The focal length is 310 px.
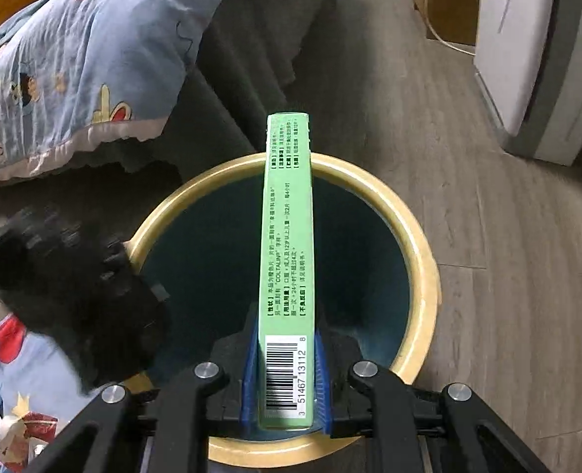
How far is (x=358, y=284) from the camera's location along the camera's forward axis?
1.179 ft

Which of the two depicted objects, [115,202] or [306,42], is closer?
[115,202]

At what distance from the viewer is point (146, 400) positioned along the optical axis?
6.7cm

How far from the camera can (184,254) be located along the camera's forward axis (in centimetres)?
29.9

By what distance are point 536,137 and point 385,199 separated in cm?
58.4

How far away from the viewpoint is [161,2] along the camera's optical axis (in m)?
0.193

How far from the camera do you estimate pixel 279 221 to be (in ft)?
0.364

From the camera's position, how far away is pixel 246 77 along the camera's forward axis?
14.83 inches

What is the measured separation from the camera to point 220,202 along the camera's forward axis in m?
0.298

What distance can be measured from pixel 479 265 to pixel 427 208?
146 mm

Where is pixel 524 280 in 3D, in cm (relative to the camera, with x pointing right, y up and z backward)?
(41.5, -7.6, -41.8)

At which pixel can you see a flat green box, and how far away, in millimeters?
(287, 238), 109 millimeters

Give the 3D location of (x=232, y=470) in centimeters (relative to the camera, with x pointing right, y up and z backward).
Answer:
(-5.3, -21.4, -21.4)

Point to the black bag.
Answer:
(82, 291)

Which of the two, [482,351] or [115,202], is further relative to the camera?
[115,202]

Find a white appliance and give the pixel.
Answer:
(546, 30)

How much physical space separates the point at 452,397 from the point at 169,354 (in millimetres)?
265

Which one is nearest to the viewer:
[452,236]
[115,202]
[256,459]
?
[256,459]

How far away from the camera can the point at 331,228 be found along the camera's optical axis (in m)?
0.318

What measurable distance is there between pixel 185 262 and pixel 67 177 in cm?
84.5
